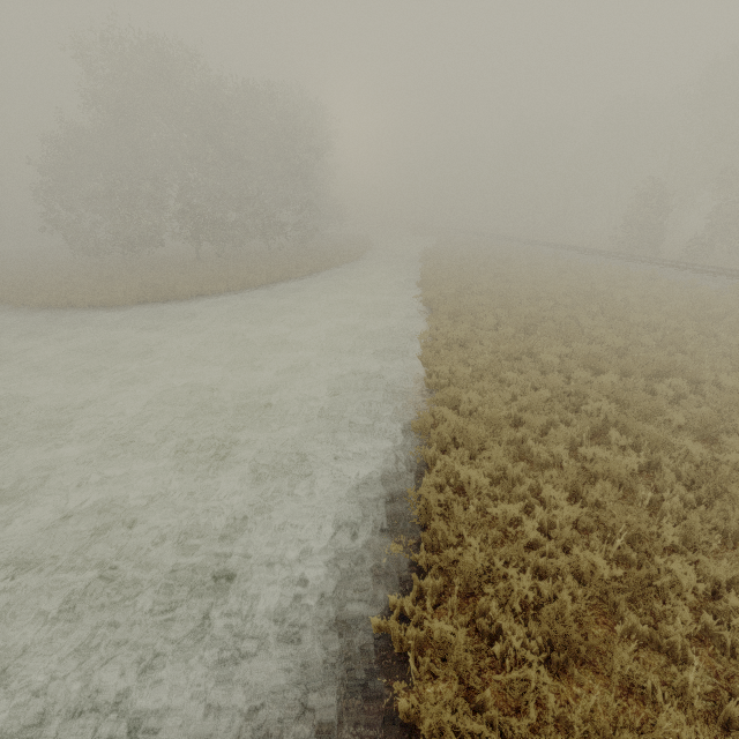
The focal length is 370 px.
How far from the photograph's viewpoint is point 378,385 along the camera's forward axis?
1112 centimetres

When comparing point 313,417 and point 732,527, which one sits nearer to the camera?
point 732,527

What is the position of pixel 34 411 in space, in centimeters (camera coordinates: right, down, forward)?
(-951, 119, 1048)

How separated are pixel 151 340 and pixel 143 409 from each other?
642 cm

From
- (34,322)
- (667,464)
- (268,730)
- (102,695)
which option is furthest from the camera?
(34,322)

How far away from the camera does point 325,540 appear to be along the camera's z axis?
6.02 m

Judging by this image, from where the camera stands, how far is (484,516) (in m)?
6.15

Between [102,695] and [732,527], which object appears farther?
[732,527]

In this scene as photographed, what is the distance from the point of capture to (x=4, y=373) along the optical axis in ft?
42.3

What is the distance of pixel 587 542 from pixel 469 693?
9.66ft

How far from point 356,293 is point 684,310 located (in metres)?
16.0

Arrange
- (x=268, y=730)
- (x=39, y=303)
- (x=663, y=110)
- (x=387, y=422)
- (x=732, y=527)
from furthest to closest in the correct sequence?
(x=663, y=110) > (x=39, y=303) > (x=387, y=422) > (x=732, y=527) > (x=268, y=730)

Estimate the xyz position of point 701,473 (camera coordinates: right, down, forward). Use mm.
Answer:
(5973, 1880, 6648)

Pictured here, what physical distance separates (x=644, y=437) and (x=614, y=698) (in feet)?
15.6

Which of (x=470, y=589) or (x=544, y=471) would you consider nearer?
(x=470, y=589)

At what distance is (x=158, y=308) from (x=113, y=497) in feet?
50.6

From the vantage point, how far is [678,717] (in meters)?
3.15

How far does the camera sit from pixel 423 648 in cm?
436

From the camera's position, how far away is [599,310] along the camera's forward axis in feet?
53.0

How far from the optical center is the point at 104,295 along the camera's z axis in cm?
2136

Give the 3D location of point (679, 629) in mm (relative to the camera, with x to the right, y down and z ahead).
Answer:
(3478, 2921, 4145)
